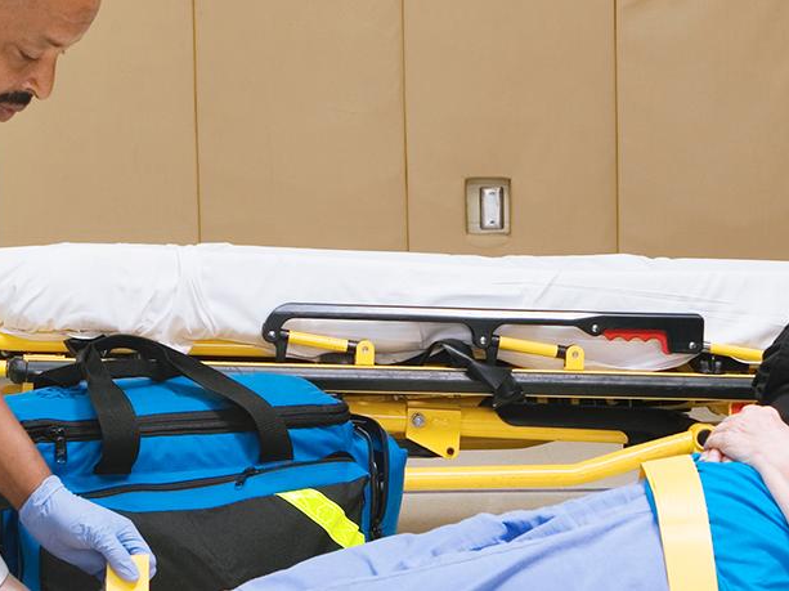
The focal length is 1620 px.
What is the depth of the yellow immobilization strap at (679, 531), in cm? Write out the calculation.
Endpoints: (667, 457), (699, 590)
Actual size: about 12.1 cm
Size in the image = sqrt((699 - 667)^2 + (590 - 457)^2) = 137 px
Depth = focal length * actual size / size in the image = 1620 * 12.1 / 137 = 143.1 cm
